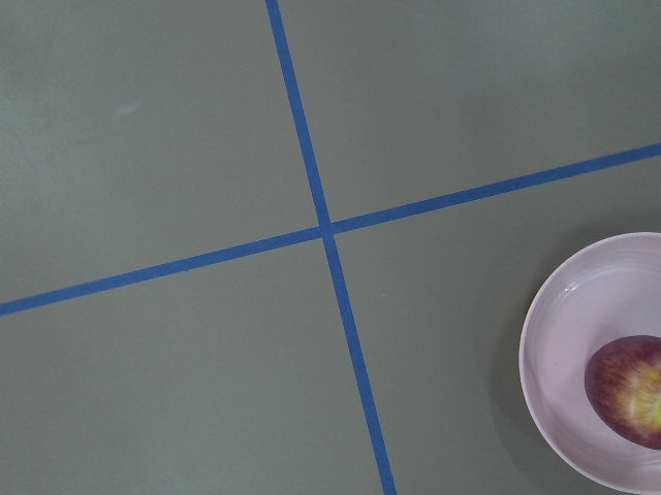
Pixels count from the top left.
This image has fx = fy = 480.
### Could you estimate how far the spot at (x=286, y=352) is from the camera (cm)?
40.0 cm

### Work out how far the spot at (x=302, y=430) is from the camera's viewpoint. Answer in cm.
39.6 cm

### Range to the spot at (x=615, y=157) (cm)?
40.1 cm

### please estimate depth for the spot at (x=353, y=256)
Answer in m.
0.403 m

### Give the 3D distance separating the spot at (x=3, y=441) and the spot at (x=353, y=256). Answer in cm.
33.5 cm

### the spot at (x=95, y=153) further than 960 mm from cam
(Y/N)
N

